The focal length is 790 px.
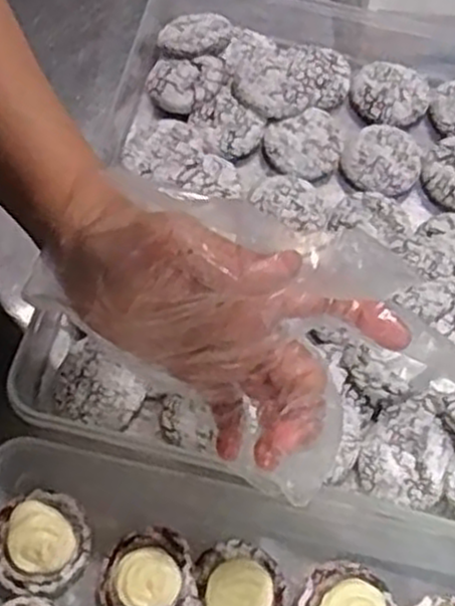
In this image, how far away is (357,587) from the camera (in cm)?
39.7

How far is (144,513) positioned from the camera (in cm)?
42.1

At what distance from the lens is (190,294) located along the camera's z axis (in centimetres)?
29.5

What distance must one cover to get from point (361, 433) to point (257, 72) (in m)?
0.23

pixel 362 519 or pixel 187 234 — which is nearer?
pixel 187 234

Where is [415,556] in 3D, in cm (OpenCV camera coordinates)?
(9.9, 13.3, 42.1)

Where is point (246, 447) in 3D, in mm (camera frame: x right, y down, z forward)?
(8, 63, 347)

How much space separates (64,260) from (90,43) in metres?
0.26

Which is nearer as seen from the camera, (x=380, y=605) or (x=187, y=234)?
(x=187, y=234)

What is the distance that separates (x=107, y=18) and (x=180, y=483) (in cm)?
31.5

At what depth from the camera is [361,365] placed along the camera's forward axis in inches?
16.82

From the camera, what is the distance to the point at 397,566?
42.0 cm

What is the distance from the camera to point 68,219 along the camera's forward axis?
310mm

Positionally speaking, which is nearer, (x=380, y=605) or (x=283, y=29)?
(x=380, y=605)

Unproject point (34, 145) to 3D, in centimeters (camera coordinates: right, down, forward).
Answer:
(-7.9, -6.4, 32.1)

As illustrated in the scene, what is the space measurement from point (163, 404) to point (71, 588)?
102mm

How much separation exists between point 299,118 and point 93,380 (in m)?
0.20

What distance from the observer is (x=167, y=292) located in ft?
0.97

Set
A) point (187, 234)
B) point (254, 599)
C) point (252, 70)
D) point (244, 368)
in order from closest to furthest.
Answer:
point (187, 234), point (244, 368), point (254, 599), point (252, 70)

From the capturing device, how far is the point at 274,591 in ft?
1.30

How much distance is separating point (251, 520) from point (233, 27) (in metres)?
0.30

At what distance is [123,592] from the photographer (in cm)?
38.9

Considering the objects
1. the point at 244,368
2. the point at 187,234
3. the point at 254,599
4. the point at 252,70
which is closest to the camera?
the point at 187,234
